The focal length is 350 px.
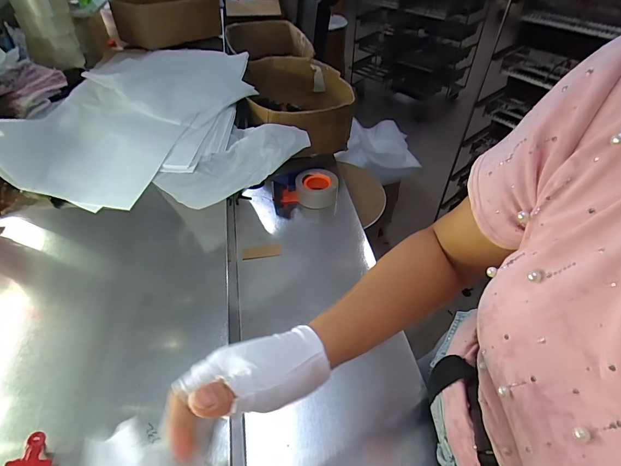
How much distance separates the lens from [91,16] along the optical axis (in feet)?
4.047

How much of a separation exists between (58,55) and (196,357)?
0.980 meters

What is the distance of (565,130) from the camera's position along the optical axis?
0.699 ft

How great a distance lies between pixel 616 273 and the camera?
0.600ft

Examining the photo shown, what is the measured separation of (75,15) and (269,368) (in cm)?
154.3

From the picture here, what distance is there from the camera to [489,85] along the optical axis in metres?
1.406

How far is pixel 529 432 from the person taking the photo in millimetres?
218

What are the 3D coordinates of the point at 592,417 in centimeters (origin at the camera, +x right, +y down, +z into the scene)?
(15.4, 10.1, 19.4)

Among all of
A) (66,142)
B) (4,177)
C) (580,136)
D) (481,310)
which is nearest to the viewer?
(580,136)

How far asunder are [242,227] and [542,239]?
73.7 centimetres

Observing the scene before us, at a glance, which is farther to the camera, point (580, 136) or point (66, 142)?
point (66, 142)

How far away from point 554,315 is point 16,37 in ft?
4.396

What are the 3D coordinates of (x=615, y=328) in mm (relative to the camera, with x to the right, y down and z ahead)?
(157, 49, 182)

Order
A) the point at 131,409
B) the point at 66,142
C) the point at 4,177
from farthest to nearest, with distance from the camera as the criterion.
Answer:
the point at 131,409 > the point at 66,142 > the point at 4,177

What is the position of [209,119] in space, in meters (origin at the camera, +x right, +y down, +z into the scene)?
(-0.263, -0.295, 0.919)

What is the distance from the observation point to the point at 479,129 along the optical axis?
1522 millimetres

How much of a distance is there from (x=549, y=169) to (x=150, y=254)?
3.624ft

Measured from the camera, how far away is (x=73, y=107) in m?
0.882

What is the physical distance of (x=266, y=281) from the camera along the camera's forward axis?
0.749 meters

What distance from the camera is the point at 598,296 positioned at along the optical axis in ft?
0.624

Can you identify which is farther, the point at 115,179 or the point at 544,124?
the point at 115,179

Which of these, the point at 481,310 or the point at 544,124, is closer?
the point at 544,124

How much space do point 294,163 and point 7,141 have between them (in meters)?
0.648
